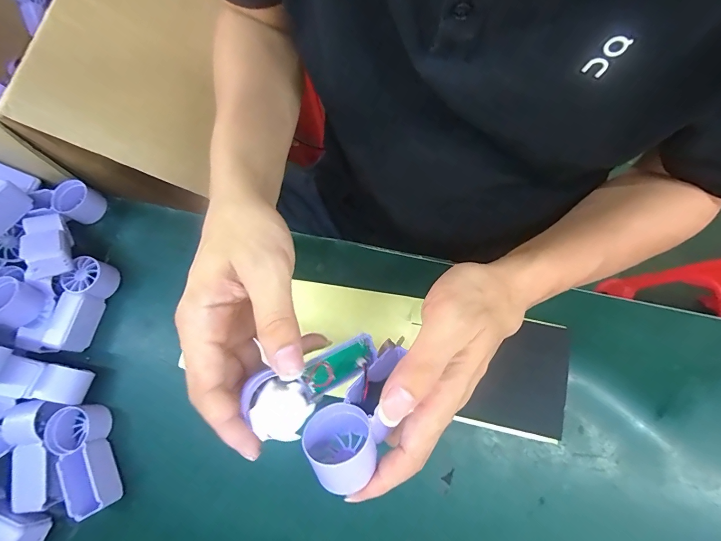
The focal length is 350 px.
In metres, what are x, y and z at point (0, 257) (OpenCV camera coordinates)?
(-0.379, -0.013, 0.370)

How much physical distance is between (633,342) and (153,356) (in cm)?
47.8

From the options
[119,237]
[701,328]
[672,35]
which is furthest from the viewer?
[119,237]

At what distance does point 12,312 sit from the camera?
32.2 cm

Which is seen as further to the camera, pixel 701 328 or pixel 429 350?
pixel 701 328

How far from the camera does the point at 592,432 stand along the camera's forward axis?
12.71 inches

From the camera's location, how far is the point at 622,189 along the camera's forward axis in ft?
0.999

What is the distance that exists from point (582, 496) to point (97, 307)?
19.55 inches

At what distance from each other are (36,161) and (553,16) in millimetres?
481

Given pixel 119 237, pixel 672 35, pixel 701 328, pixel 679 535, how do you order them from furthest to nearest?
1. pixel 119 237
2. pixel 701 328
3. pixel 679 535
4. pixel 672 35

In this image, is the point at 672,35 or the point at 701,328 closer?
the point at 672,35

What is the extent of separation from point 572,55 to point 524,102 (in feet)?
0.143

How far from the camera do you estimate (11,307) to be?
321 mm

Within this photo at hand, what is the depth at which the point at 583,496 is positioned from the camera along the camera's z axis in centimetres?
30.9

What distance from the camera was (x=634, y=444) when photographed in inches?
12.55

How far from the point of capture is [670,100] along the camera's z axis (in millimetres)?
206

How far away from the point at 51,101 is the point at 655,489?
650 mm

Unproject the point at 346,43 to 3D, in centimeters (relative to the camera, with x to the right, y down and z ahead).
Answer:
(-1.1, -17.2, 26.7)

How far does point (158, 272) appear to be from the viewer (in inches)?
15.56

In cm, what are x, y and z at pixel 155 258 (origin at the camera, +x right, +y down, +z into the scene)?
(-23.2, -1.4, 39.8)

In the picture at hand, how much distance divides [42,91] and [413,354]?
15.84 inches

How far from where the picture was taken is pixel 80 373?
331mm

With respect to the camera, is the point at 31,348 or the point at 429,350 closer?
the point at 429,350
